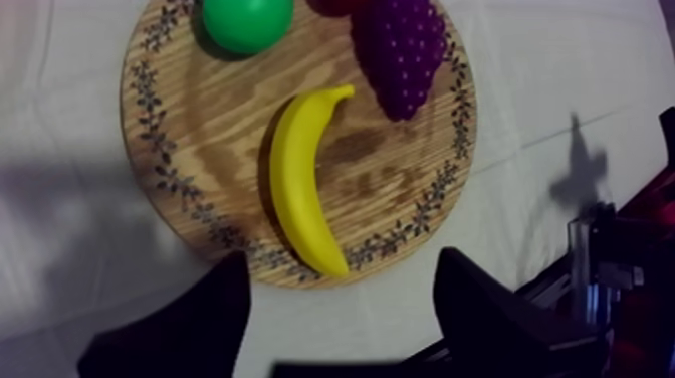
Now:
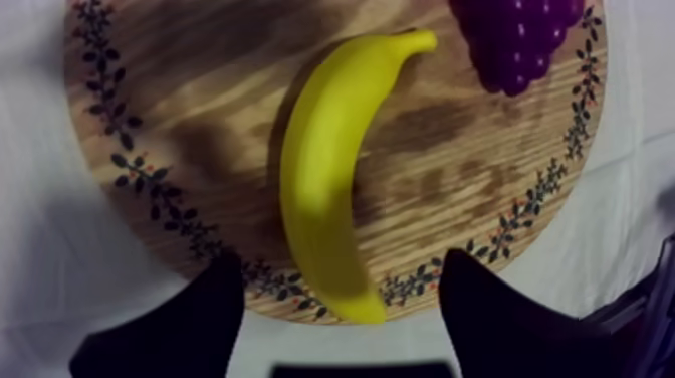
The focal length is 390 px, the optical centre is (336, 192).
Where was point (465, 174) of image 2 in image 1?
[386, 175]
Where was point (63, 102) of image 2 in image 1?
[119, 130]
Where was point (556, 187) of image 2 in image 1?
[453, 179]
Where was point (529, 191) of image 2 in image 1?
[433, 183]
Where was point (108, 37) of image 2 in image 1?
[154, 90]
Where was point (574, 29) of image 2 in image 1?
[444, 73]
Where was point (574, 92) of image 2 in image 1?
[453, 115]
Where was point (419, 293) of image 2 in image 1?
[369, 260]
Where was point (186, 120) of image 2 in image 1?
[205, 145]
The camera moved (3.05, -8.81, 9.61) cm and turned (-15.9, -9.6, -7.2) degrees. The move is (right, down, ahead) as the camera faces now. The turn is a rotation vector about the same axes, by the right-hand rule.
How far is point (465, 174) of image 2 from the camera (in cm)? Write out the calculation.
In image 1: (386, 175)
Lens distortion: small
Without the rotation = (386, 175) rotated by (15.9, 9.6, 7.2) degrees = (468, 71)
Disparity in y = 71 - 174 = -103 px
Pixels from centre = 71 - 192 = -121 px
Depth = (focal length · move down - pixels from centre · move ahead) / disparity = (390 · (-8.81) - (-121) · 9.61) / (-103) = (-3435.9 - (-1162.81)) / (-103) = -2273.09 / (-103) = 22.1 cm
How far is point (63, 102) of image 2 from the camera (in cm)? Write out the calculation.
In image 1: (119, 130)
Lens distortion: too large to triangulate
Depth by eye ≈ 16.2 cm
